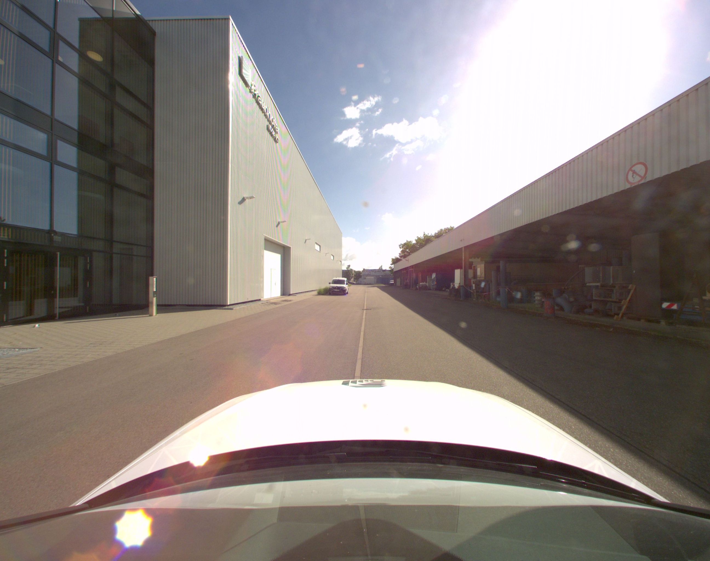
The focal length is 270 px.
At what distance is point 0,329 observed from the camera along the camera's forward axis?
5.64 m

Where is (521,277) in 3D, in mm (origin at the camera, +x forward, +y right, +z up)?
(18757, 11423, 122)

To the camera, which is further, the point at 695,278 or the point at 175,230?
the point at 175,230

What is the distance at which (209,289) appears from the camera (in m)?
13.3

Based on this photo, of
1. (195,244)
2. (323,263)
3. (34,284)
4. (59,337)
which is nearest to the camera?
(59,337)

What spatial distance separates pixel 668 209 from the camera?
1372cm

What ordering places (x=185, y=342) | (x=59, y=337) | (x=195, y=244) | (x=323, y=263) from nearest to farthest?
(x=185, y=342) < (x=59, y=337) < (x=195, y=244) < (x=323, y=263)

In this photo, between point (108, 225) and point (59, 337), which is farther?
point (108, 225)

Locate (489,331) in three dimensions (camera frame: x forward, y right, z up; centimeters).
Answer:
(744, 363, -145)

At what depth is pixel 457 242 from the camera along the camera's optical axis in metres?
21.5

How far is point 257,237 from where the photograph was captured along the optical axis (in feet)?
55.4

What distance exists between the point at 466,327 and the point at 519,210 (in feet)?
26.3

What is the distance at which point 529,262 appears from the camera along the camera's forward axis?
21015mm

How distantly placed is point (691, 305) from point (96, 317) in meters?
18.8

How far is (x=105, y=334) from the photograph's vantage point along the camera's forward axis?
271 inches

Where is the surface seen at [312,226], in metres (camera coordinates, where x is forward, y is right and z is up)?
(33.51, -6.02, 6.48)

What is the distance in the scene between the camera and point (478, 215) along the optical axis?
57.4ft

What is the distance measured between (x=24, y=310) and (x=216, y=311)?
5500mm

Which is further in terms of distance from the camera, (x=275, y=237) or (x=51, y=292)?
(x=275, y=237)

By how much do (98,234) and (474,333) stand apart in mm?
17902

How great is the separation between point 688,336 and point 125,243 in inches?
823

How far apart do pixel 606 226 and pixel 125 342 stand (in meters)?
25.2

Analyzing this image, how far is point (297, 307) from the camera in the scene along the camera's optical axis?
14.6 m
